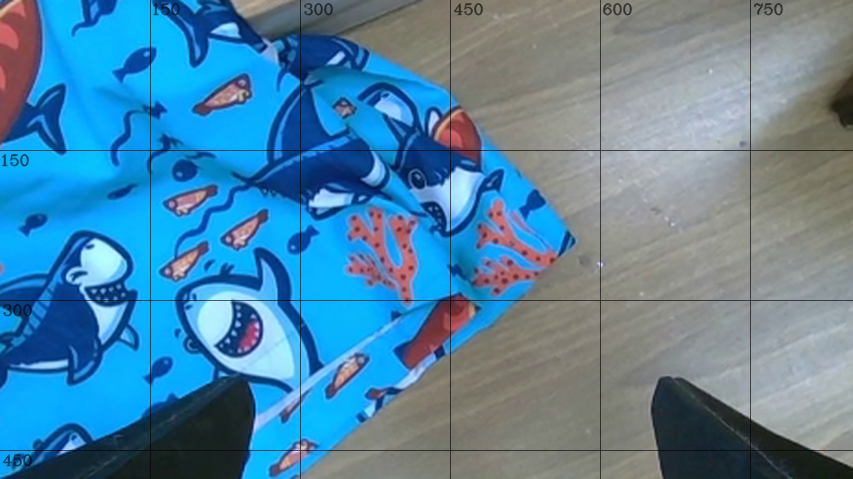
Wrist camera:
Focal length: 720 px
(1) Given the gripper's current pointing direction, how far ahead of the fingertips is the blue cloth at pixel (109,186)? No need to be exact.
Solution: Around 14 cm to go.
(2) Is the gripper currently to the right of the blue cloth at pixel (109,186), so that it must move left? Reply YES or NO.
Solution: YES
